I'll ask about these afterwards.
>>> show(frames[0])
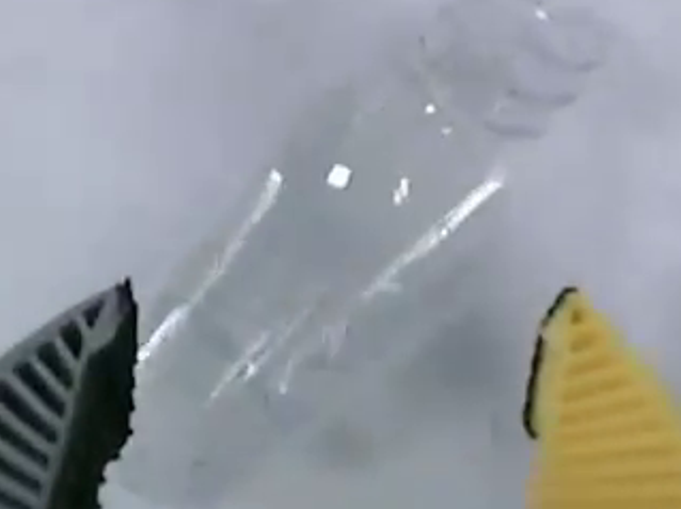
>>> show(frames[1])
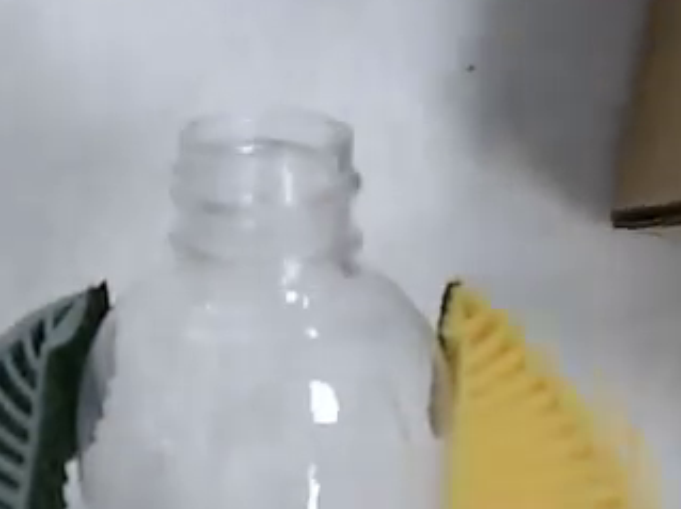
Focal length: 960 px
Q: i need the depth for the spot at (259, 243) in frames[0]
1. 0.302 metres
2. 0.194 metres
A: 2
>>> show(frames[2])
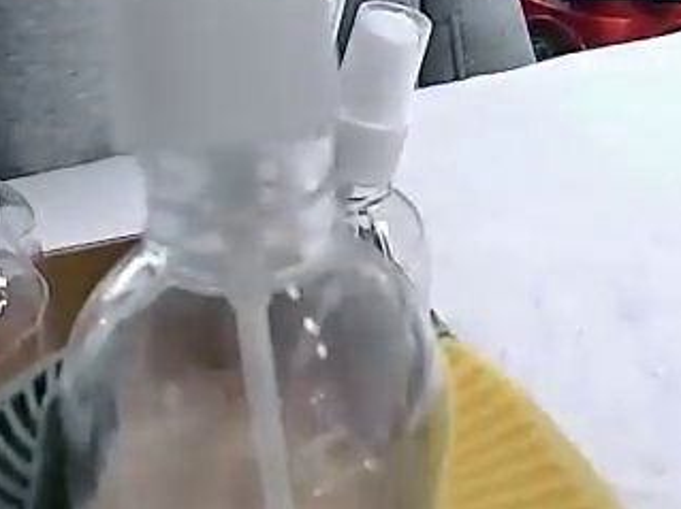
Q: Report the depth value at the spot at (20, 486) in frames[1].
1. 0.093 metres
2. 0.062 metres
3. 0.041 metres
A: 1
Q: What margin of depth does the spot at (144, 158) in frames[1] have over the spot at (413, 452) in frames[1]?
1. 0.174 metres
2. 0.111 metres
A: 2
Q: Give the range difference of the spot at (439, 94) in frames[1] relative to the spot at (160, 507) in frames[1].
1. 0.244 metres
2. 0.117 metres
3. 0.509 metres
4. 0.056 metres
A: 2
